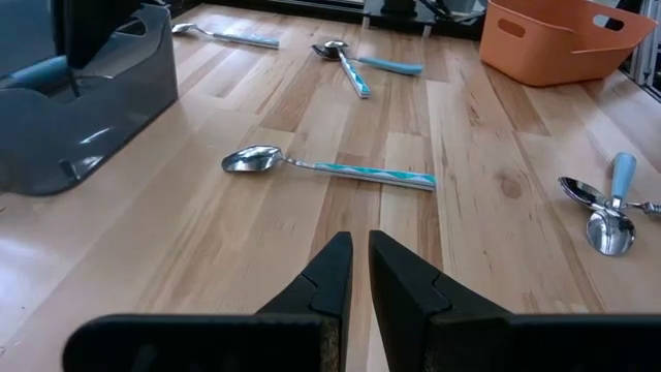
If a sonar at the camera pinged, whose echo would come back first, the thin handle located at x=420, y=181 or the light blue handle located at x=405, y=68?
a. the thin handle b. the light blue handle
a
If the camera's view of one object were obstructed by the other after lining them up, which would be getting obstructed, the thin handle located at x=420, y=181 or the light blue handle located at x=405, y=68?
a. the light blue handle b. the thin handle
a
